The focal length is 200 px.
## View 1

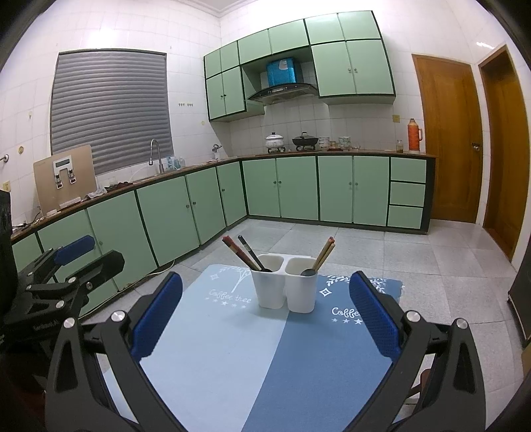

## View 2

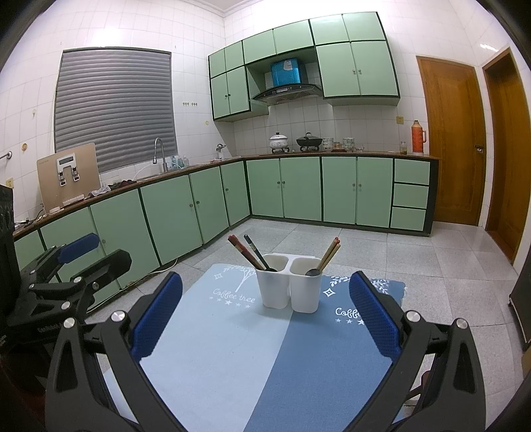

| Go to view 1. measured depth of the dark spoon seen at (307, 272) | 0.40 m. |
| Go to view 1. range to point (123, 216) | 1.25 m. |
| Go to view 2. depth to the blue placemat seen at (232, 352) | 0.36 m. |
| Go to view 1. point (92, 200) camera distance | 1.02 m. |
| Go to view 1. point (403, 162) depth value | 1.51 m. |
